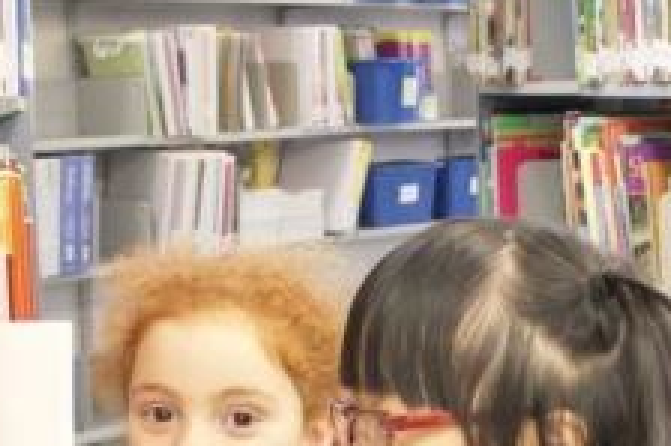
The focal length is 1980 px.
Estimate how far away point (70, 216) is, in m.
5.512
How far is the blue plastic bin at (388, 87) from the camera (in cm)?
712.1
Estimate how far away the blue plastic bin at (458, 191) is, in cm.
766.8
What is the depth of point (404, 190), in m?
7.289
